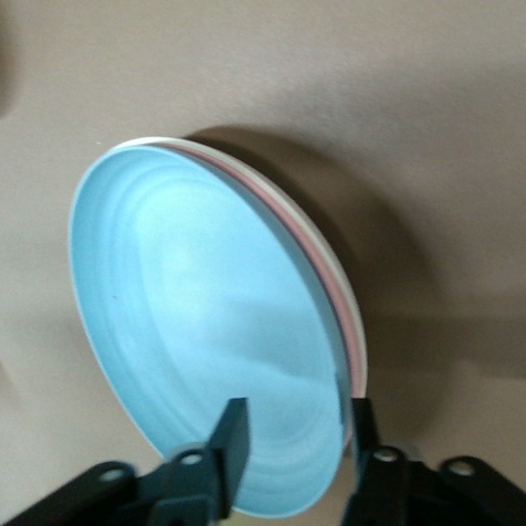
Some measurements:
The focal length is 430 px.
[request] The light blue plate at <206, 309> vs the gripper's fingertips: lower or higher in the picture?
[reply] higher
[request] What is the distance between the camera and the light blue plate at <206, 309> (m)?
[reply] 0.235 meters
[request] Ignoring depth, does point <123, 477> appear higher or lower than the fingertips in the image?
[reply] lower
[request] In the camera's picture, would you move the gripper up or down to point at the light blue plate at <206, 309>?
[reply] up
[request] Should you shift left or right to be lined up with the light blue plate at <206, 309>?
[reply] left
